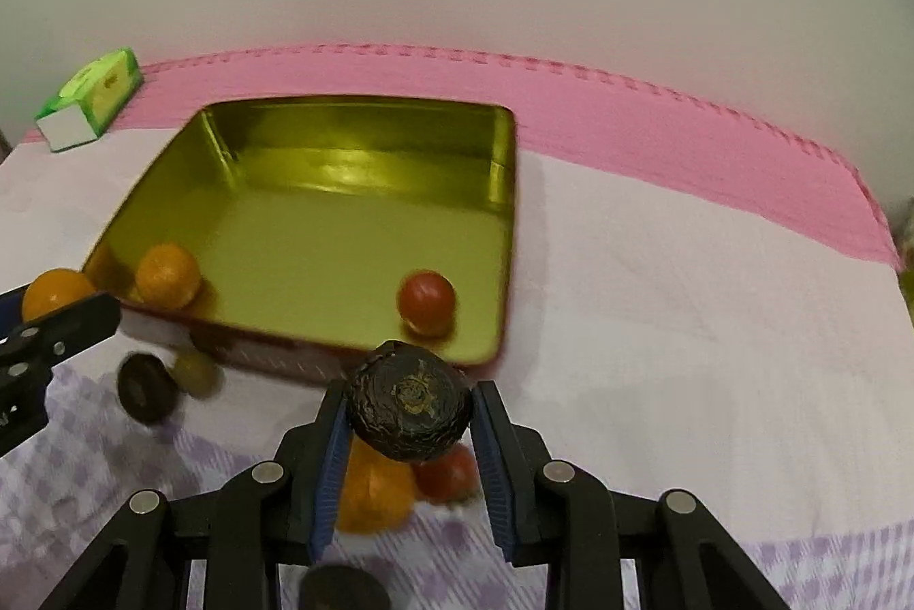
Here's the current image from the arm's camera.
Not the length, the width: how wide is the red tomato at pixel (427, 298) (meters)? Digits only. 0.028
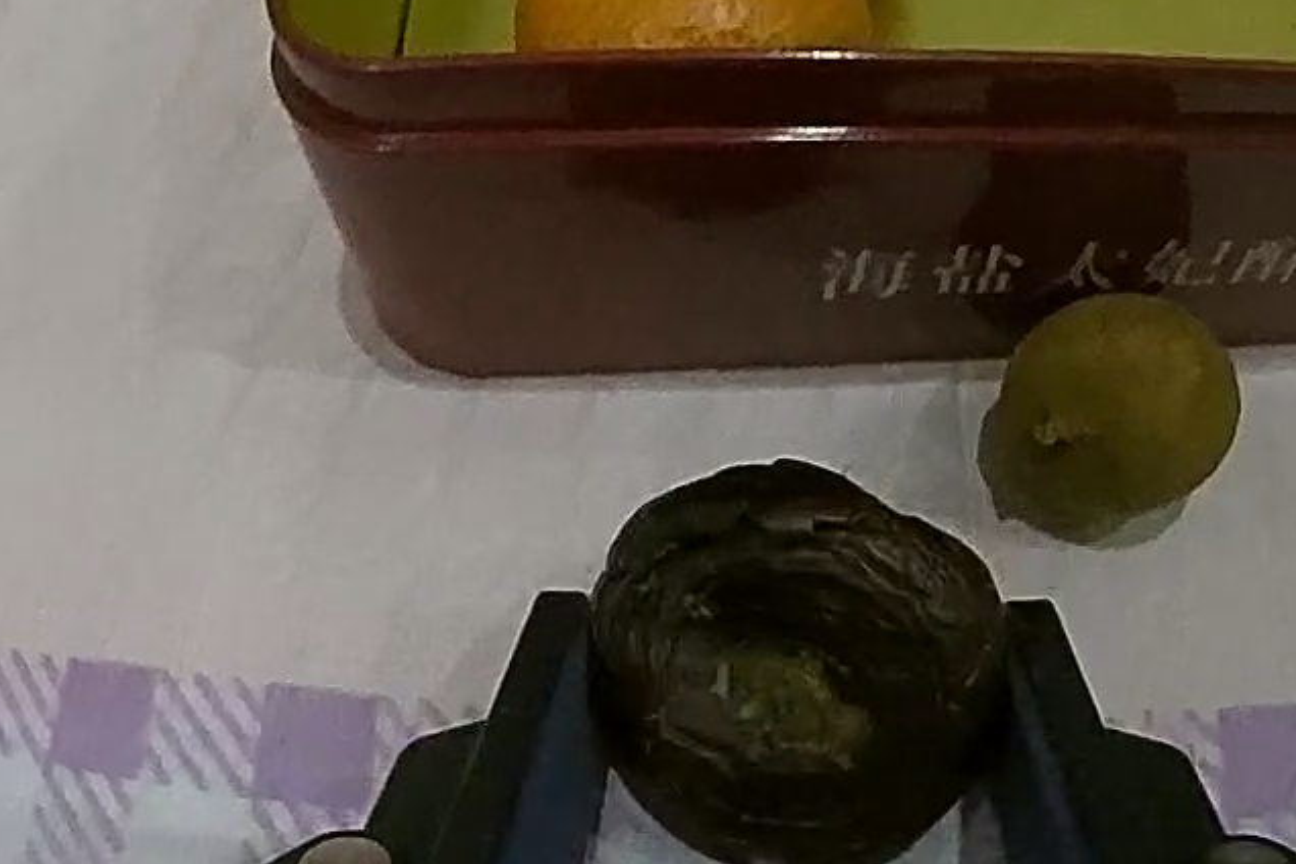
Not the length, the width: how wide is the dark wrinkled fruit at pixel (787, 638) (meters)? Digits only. 0.037
